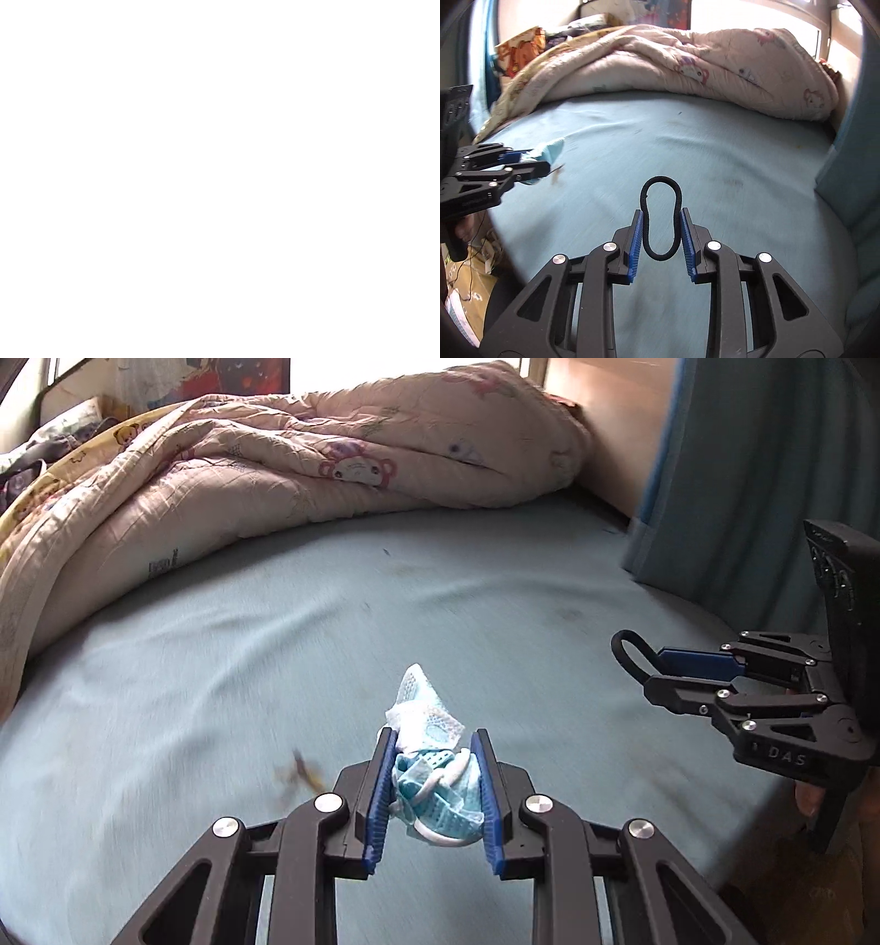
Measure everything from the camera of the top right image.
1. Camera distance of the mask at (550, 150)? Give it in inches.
The mask at (550, 150) sits about 6.2 inches away.
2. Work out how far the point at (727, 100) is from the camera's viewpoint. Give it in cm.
Around 41.0 centimeters.
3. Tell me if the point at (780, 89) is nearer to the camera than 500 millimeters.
Yes.
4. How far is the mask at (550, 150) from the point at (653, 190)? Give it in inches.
It's about 5.3 inches.
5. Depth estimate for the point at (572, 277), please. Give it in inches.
About 2.3 inches.
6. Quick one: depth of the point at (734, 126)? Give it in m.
0.329 meters, roughly.
